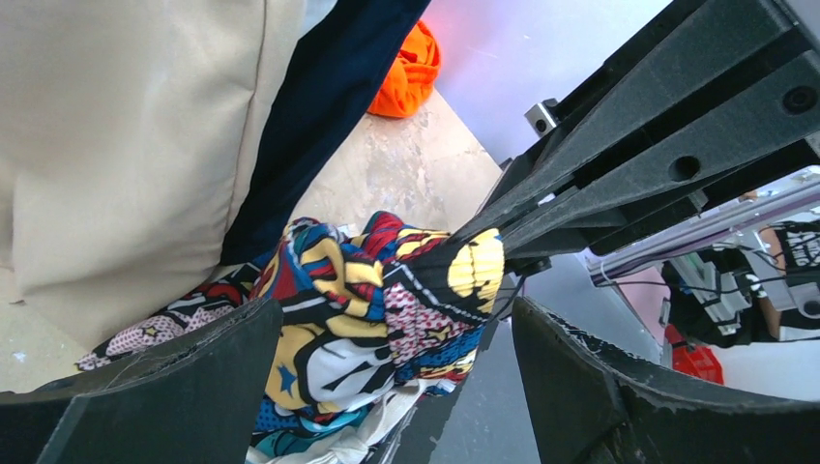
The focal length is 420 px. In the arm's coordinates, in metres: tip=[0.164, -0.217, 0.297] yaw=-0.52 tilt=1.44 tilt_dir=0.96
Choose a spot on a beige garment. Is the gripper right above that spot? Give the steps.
Beige garment: at (189, 67)
Spot straight below the gripper: (394, 306)
Error right in the picture ≈ -0.087 m
Error up in the picture ≈ 0.063 m
Picture right, in the arm's axes = (cos(yaw), sin(yaw)) = (cos(-0.52), sin(-0.52)) = (0.868, -0.497)
Picture up, in the arm's axes = (-sin(yaw), cos(yaw)) = (0.497, 0.868)
Move = error right × picture right + error up × picture up = -0.087 × (0.868, -0.497) + 0.063 × (0.497, 0.868) = (-0.044, 0.098) m
Goal = tip + move = (0.164, -0.217) + (-0.044, 0.098) = (0.120, -0.119) m
Length of the move = √((-0.044)² + 0.098²) = 0.107 m
Lined up (within 0.02 m)? 0.107 ≥ 0.02, so no
